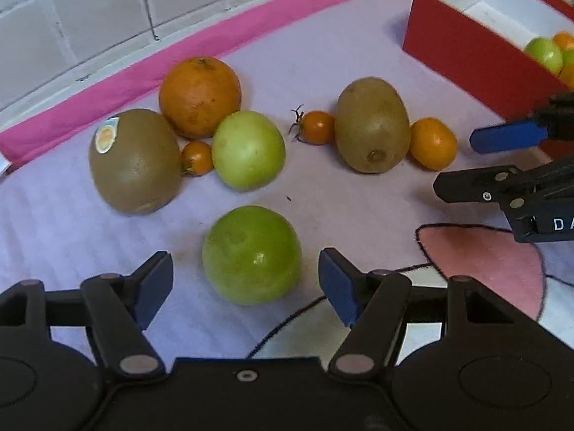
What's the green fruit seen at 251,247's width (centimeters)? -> 4.9 centimeters
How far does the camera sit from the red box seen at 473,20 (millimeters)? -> 237 millimeters, roughly.
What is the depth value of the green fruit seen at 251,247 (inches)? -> Depth: 6.6 inches.
